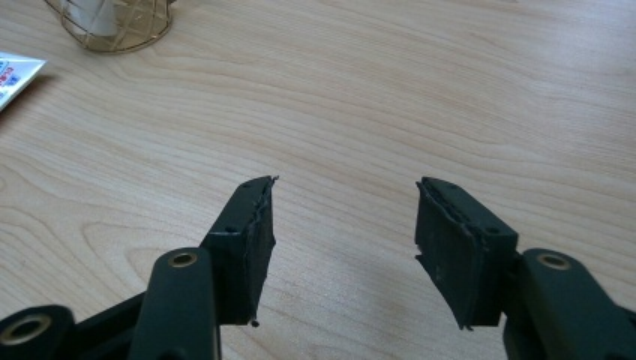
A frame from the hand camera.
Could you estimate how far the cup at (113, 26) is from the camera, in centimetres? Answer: 21.2 centimeters
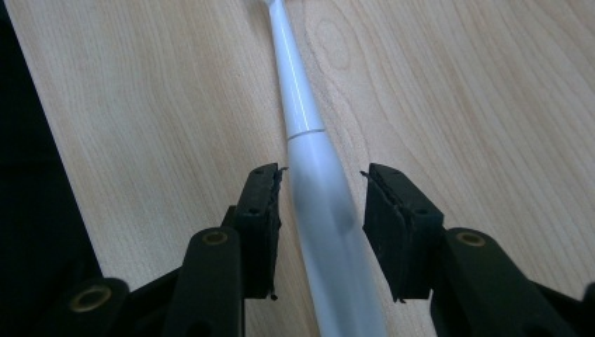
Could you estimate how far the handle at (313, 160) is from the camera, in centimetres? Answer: 9.9 centimeters
